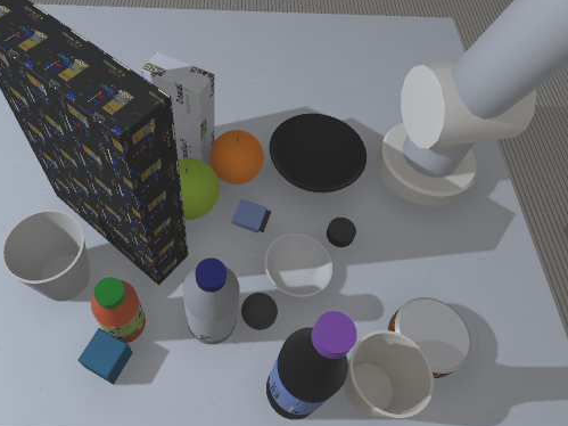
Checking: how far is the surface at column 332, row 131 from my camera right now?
It's 72.6 cm away.

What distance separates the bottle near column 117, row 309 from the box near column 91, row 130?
My estimate is 20.6 cm.

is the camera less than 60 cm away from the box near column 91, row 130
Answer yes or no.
yes

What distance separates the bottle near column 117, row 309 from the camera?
Its depth is about 48.6 cm.

